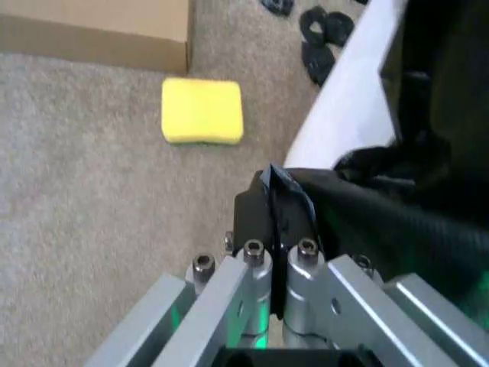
What's the biggest dimension of the yellow sponge, in centimeters? A rough figure will do. Answer in JSON. -> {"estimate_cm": 11}
